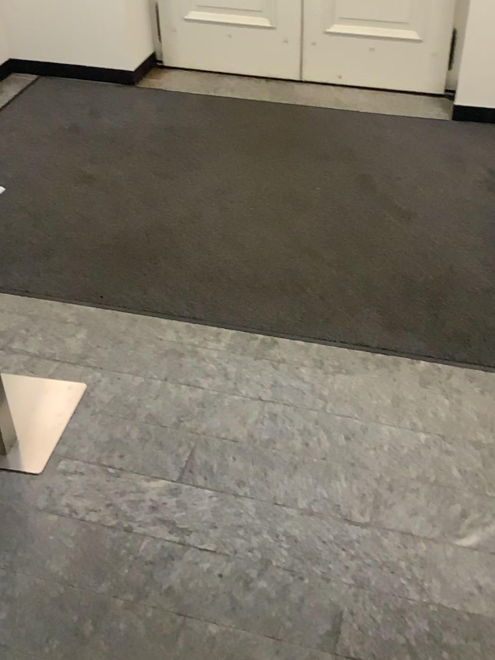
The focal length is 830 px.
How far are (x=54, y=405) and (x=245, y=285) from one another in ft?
3.03

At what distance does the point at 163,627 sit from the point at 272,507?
48 centimetres

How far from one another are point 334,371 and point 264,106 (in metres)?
2.22

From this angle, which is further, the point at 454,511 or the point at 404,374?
the point at 404,374

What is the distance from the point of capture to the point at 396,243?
3.60m

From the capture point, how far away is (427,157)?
419cm

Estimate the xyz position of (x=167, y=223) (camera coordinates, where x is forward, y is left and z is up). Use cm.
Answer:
(375, 36, 48)

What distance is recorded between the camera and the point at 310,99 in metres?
4.77

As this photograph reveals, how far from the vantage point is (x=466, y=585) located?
231 cm

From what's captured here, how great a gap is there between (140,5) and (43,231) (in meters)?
1.70

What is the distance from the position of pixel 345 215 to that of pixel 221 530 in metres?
1.78

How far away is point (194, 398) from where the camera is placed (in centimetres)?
293

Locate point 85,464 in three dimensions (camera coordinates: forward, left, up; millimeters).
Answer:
(2708, 513, -424)

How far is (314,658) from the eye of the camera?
2.18 meters

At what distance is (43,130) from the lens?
4446mm

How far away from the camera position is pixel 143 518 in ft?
8.29

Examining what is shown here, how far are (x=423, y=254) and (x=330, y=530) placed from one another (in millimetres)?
1482

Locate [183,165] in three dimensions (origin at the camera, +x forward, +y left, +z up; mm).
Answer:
(4167, 329, 834)

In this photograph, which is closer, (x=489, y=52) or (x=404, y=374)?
(x=404, y=374)

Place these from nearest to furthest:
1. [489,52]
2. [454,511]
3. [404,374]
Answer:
1. [454,511]
2. [404,374]
3. [489,52]

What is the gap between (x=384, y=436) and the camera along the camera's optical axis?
275 cm

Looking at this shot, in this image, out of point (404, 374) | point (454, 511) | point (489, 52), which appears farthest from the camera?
point (489, 52)
